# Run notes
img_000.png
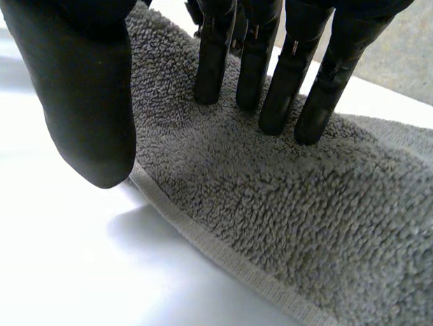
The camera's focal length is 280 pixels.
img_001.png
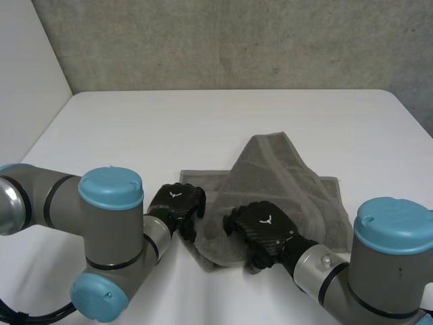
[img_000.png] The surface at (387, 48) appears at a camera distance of 64.9 cm.
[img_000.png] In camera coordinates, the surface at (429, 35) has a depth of 58.4 cm.
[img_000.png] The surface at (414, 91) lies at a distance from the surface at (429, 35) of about 11.6 cm.
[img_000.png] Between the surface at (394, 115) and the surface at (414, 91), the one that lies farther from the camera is the surface at (414, 91).
